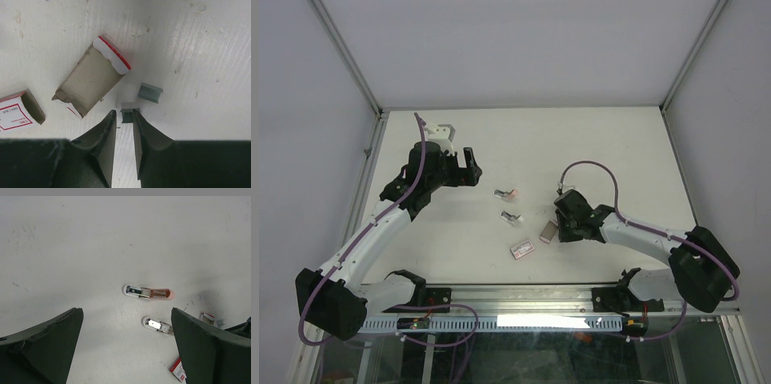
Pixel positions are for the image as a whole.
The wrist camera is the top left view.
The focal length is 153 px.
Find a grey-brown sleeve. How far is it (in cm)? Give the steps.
Position in the image: (92, 80)
Edge pixels: (76, 66), (105, 94)
Size in the image = sqrt((105 - 76)^2 + (94 - 66)^2) = 40 px
True size: about 3.9 cm
Depth = focal length * true size / size in the image = 153 * 3.9 / 40 = 14.9 cm
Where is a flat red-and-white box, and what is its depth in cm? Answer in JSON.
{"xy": [15, 114], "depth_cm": 15.8}
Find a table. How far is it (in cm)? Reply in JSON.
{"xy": [204, 47], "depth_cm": 12.3}
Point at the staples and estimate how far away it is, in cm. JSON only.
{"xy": [128, 110], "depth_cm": 15.6}
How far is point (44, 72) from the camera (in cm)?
15.2
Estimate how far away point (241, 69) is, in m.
0.12
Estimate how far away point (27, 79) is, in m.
0.16
